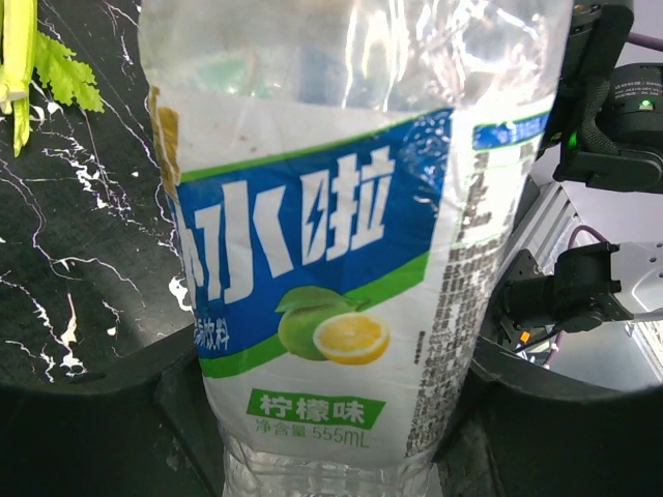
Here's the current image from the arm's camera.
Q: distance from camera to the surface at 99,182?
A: about 311 millimetres
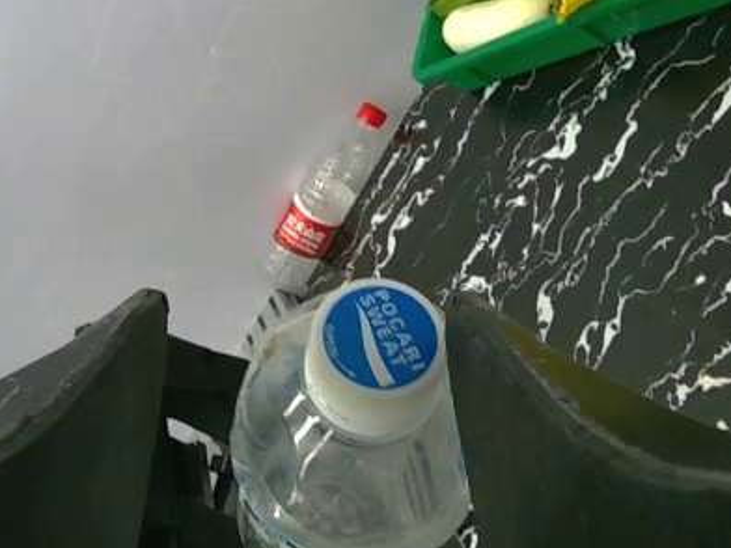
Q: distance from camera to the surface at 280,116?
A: about 798 millimetres
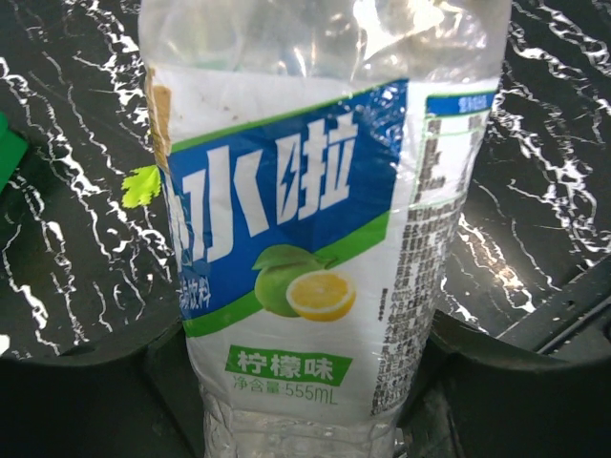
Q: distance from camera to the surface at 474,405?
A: about 66 millimetres
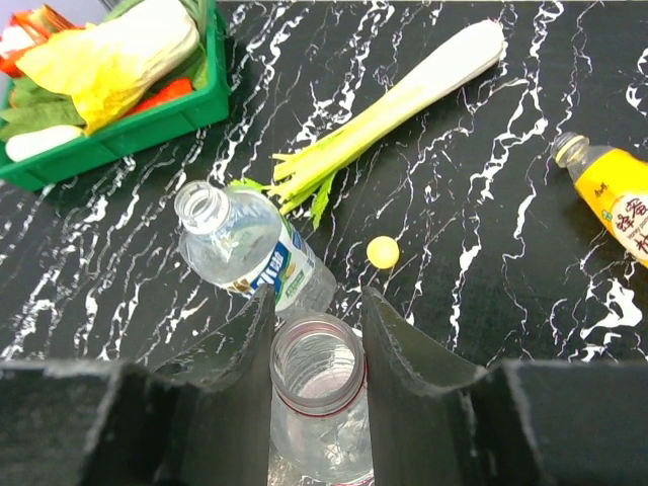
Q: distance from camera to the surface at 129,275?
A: about 481 millimetres
